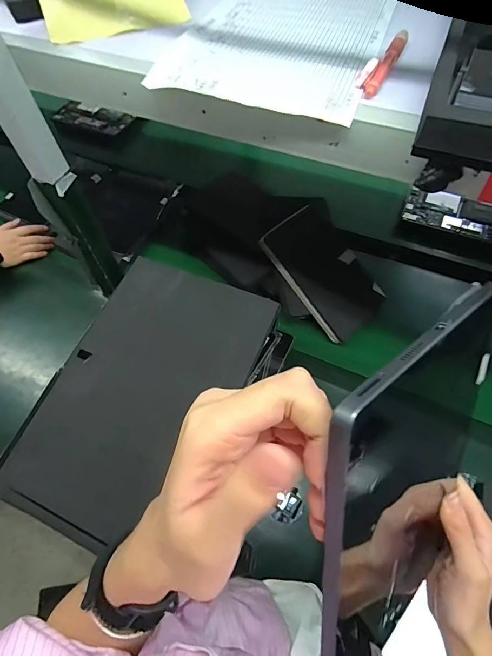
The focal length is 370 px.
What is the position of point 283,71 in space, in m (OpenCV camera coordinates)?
(0.038, -0.263, 0.384)

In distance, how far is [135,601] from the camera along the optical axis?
21.9 cm

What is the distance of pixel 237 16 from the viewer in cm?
46.4

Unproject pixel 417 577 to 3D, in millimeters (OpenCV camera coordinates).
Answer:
(143, 208, 313)

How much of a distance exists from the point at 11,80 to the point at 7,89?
1.3 cm

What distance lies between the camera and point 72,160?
1.043m

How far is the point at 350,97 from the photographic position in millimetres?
344

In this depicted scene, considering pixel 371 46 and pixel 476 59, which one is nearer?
pixel 476 59

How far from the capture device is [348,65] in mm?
385

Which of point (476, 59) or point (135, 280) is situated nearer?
point (476, 59)

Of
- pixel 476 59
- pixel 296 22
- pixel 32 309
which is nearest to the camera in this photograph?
pixel 476 59

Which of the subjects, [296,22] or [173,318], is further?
[173,318]

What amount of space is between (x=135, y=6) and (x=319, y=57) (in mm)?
251

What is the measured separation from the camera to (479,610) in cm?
26.5

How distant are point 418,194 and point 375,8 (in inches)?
22.15

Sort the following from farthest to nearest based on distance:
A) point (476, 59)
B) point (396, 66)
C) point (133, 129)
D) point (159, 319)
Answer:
point (133, 129)
point (159, 319)
point (396, 66)
point (476, 59)

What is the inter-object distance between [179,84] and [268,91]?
3.42 inches

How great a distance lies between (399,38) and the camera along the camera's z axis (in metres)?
0.391

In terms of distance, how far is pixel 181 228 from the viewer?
0.896 metres

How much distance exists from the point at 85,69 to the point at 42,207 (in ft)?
0.826

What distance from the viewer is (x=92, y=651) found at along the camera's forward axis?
0.248 metres

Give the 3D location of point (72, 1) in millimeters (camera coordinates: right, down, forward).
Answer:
(-205, -386, 443)

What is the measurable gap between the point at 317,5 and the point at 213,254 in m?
0.464
